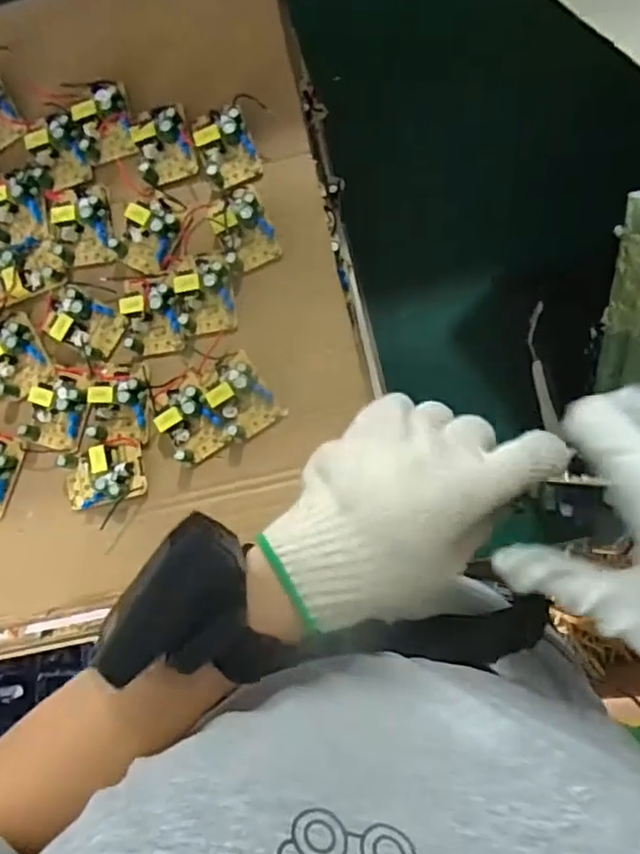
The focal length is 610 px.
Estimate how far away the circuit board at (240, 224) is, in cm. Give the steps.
Endpoints: (226, 195), (262, 267)
Real span: about 5.1 cm
Apparent span = sqrt((262 - 226)^2 + (267 - 195)^2) = 80 px
Distance = focal length * real span / apparent span = 610 * 5.1 / 80 = 38.9 cm
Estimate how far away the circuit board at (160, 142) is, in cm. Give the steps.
Endpoints: (153, 108), (174, 184)
Real span: about 5.1 cm
Apparent span = sqrt((174 - 153)^2 + (184 - 108)^2) = 79 px
Distance = focal length * real span / apparent span = 610 * 5.1 / 79 = 39.4 cm
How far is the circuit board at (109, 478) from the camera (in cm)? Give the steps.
Endpoints: (66, 483), (147, 483)
Real span: about 5.1 cm
Apparent span = 147 - 66 = 81 px
Distance = focal length * real span / apparent span = 610 * 5.1 / 81 = 38.4 cm
